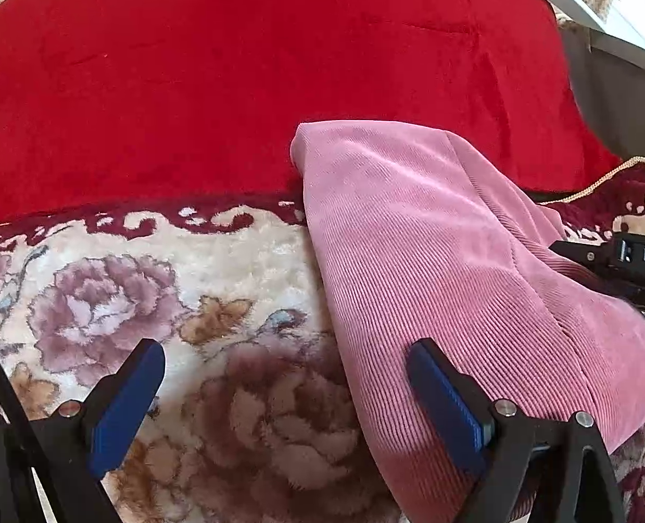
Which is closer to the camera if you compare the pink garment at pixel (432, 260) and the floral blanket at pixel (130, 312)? the pink garment
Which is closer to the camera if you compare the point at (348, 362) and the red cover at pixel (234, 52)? the point at (348, 362)
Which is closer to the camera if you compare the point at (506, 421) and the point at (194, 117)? the point at (506, 421)
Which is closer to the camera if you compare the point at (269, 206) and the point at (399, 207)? the point at (399, 207)
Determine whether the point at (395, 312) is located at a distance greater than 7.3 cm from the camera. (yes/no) yes
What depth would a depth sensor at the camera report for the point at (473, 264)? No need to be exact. 15 cm
